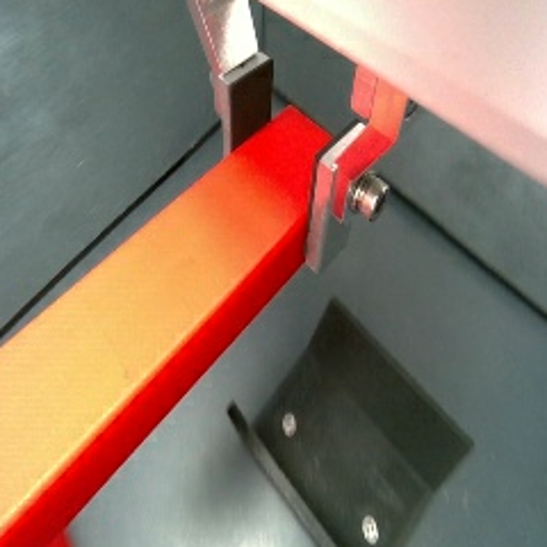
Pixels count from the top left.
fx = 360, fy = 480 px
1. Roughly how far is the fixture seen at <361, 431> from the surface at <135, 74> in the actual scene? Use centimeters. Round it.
32
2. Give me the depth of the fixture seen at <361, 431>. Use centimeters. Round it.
27
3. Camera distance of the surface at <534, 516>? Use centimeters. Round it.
25
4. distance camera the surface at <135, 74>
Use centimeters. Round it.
35
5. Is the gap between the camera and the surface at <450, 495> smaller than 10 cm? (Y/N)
N
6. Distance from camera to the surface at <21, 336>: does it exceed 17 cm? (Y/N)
N
